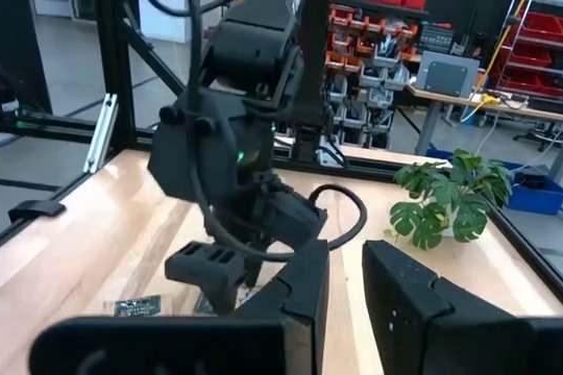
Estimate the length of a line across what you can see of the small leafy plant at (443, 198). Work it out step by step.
Actual size ≈ 19.2 cm
Edges: (391, 208), (511, 187)
Size in pixels = √((511 − 391)² + (208 − 187)²) = 122 px
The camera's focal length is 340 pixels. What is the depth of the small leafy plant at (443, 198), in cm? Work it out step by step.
Depth = focal length × actual size / size in pixels = 340 × 19.2 / 122 = 53.5 cm
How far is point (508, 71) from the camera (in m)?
3.60
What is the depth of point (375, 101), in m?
2.20
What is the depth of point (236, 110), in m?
0.24
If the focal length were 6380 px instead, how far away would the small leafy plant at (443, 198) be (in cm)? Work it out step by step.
Depth = focal length × actual size / size in pixels = 6380 × 19.2 / 122 = 1004.1 cm
